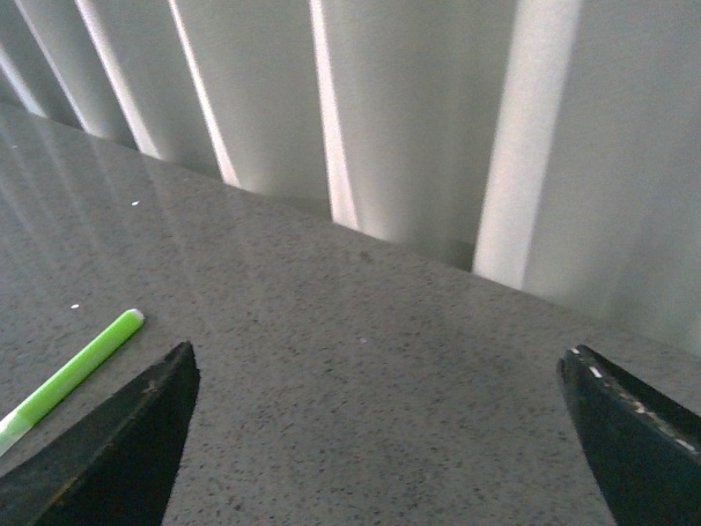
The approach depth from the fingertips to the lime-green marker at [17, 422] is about 4.7 in.
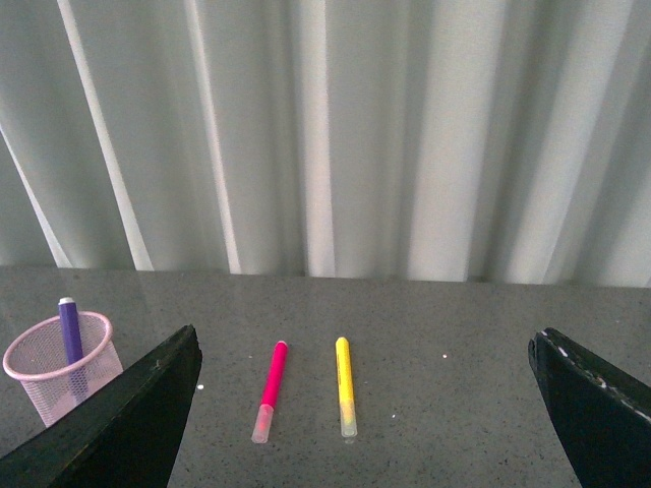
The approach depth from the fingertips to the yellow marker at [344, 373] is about 9.9 in.
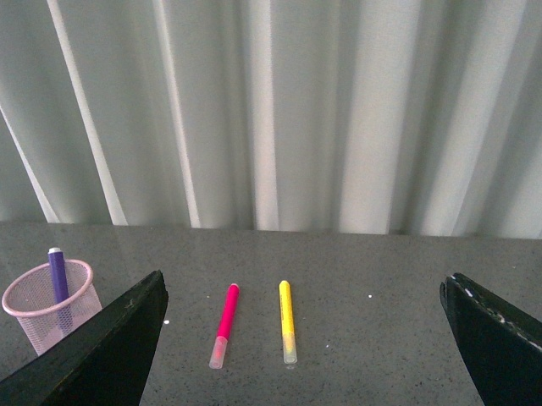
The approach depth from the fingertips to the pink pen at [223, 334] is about 8.4 in.
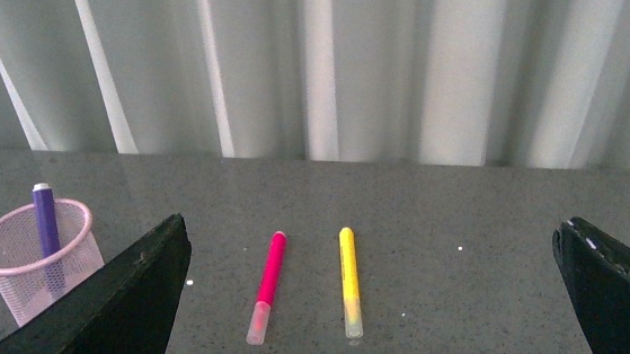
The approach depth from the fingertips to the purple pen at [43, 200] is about 8.2 in.
